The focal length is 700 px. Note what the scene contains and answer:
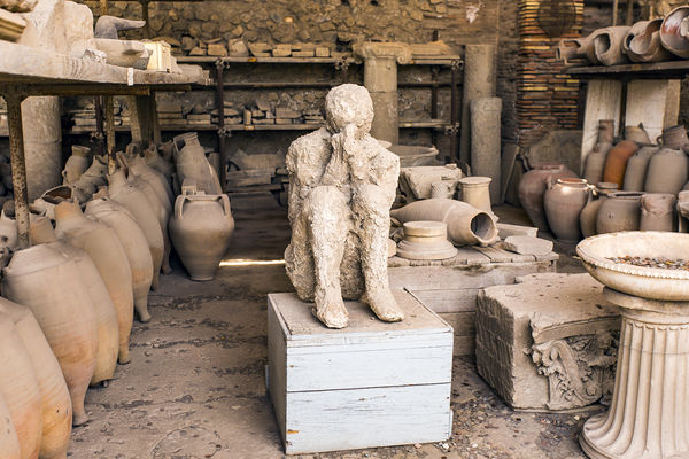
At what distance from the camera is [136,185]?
4.90 metres

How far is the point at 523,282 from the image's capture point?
3.60 m

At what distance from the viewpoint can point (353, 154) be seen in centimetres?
288

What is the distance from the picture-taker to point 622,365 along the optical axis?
2762 millimetres

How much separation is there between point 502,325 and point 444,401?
0.58 meters

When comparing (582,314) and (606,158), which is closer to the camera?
(582,314)

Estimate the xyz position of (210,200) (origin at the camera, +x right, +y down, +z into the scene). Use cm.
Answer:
(-99, -22, 513)

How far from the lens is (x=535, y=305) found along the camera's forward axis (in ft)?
10.5

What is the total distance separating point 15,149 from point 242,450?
1.65 m

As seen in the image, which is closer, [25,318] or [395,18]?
[25,318]

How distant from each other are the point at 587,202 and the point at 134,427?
4652 millimetres

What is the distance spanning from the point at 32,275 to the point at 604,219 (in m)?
4.53

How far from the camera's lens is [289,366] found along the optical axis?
2.67 metres

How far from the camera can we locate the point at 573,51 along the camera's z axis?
6.56m

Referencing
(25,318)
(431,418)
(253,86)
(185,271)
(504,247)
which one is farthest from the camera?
(253,86)

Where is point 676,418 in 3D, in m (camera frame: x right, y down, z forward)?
(1.28, 0.73, 2.67)

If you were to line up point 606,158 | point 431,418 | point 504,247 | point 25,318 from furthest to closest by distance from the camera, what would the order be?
point 606,158
point 504,247
point 431,418
point 25,318

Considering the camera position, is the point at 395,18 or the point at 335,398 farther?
the point at 395,18

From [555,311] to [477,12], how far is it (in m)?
6.51

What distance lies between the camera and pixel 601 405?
3180 mm

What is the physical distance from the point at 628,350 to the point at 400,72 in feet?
21.6

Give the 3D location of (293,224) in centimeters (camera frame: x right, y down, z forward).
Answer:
(-22, -2, 305)

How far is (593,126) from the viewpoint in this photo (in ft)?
22.7
